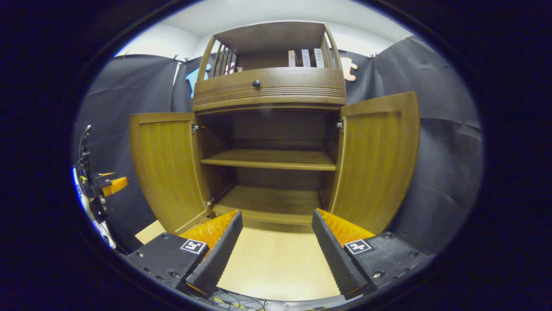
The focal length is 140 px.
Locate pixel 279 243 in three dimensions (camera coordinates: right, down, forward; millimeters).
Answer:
(12, 407, 482)

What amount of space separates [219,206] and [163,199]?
13.63 inches

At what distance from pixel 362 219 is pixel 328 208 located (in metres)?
0.25

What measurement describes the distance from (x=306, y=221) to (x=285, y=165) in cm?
30.1

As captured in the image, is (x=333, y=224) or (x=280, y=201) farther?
(x=280, y=201)

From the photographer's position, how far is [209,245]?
73 mm

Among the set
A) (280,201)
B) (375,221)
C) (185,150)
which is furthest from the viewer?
(280,201)

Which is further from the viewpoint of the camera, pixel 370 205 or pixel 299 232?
pixel 299 232

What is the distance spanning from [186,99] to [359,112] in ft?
3.55

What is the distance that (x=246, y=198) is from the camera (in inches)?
29.94

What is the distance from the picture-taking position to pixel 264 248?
45.2cm

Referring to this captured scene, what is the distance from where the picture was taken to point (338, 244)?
0.240 feet

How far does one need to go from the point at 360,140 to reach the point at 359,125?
1.65 inches

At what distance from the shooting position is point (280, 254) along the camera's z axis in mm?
420

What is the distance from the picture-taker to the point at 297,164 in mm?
483

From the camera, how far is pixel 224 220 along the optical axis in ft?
0.38

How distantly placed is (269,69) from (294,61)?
0.30 m

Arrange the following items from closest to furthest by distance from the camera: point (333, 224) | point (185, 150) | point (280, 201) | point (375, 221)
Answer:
point (333, 224) < point (375, 221) < point (185, 150) < point (280, 201)

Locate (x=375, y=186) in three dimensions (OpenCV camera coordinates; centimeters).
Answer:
(19.3, 6.1, 21.4)

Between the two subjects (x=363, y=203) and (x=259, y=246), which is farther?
(x=259, y=246)

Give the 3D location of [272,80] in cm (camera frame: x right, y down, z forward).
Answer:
(-1.4, -28.5, 38.1)

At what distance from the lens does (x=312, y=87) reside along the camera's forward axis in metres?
0.37

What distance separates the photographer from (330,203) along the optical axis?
1.554 feet
